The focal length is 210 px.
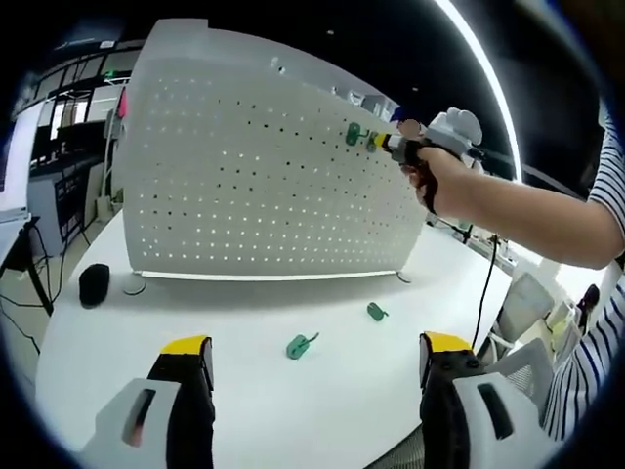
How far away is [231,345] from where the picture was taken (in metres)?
0.25

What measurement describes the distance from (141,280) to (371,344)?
1.414 ft

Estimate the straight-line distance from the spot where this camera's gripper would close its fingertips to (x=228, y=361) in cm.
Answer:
18.3

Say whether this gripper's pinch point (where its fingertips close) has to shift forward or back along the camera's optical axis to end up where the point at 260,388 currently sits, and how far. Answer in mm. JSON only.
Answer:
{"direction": "forward", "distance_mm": 78}

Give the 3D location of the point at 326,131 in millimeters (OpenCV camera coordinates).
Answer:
(20, -184, 315)

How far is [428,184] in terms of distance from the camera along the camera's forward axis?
0.26 metres

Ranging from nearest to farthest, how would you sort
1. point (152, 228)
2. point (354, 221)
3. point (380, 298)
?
1. point (152, 228)
2. point (354, 221)
3. point (380, 298)

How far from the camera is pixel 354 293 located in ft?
1.49

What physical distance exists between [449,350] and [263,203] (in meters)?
0.32

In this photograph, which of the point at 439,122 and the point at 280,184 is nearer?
the point at 439,122

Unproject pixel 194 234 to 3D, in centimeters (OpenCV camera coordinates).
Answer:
(-19.9, -1.1, 30.2)

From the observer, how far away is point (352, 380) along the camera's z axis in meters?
0.24

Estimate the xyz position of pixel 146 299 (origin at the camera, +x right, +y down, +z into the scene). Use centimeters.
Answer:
(-27.6, 9.6, 24.7)

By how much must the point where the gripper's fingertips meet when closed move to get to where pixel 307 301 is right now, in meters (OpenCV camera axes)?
(-0.012, 0.067, 0.264)

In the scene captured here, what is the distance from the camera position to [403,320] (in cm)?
40.2

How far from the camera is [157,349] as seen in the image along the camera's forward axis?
18.7cm

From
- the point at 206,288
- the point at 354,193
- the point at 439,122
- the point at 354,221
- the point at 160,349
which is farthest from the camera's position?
the point at 354,221

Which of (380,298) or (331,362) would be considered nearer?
(331,362)

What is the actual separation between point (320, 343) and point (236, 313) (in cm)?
14.3

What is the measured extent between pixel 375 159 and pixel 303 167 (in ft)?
0.51

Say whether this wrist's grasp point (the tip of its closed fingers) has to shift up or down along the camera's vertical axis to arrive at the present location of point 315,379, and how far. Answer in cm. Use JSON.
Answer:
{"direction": "down", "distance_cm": 13.8}

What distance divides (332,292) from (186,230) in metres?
0.32

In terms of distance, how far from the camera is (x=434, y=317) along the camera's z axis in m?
0.44

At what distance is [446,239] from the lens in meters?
1.47

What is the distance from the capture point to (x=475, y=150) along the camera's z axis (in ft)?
0.66

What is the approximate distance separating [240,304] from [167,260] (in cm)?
15.5
